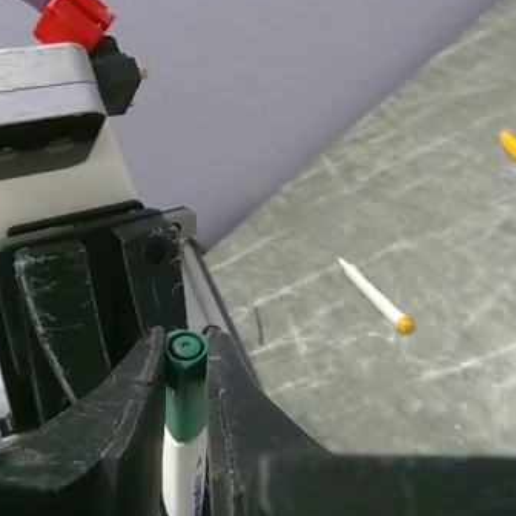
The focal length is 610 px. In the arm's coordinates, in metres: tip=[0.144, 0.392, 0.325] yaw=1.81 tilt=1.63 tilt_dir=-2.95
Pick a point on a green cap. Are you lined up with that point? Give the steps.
Green cap: at (188, 410)
Going straight down, the gripper lands at: (186, 348)
Offset right in the image ≈ -0.008 m
Offset up in the image ≈ -0.009 m
Image right, in the arm's axes = (cos(yaw), sin(yaw)) = (cos(1.81), sin(1.81)) = (-0.237, 0.972)
Image up, in the arm's axes = (-sin(yaw), cos(yaw)) = (-0.972, -0.237)
Move = offset right · image right + offset up · image up = -0.008 · (-0.237, 0.972) + (-0.009) · (-0.972, -0.237) = (0.011, -0.006) m
New position = tip + move = (0.144, 0.392) + (0.011, -0.006) = (0.155, 0.386) m
Distance to move = √(0.011² + (-0.006)²) = 0.013 m
Lined up (within 0.02 m)? 0.013 < 0.02, so yes
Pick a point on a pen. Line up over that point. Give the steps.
Pen: at (185, 441)
Going straight down, the gripper lands at: (186, 348)
Offset right in the image ≈ -0.020 m
Offset up in the image ≈ -0.010 m
Image right, in the arm's axes = (cos(yaw), sin(yaw)) = (cos(1.81), sin(1.81)) = (-0.237, 0.972)
Image up, in the arm's axes = (-sin(yaw), cos(yaw)) = (-0.972, -0.237)
Move = offset right · image right + offset up · image up = -0.020 · (-0.237, 0.972) + (-0.010) · (-0.972, -0.237) = (0.014, -0.017) m
New position = tip + move = (0.144, 0.392) + (0.014, -0.017) = (0.158, 0.375) m
Distance to move = √(0.014² + (-0.017)²) = 0.022 m
Lined up before the move (within 0.02 m)? 0.022 ≥ 0.02, so no
